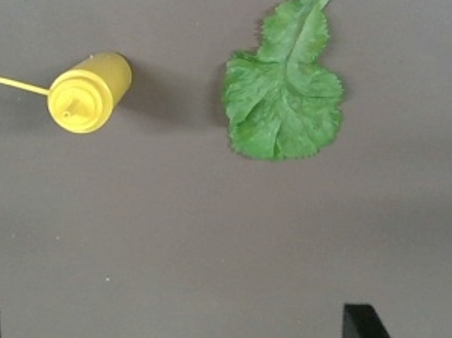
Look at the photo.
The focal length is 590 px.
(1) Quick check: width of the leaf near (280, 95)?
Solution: around 10.0 centimetres
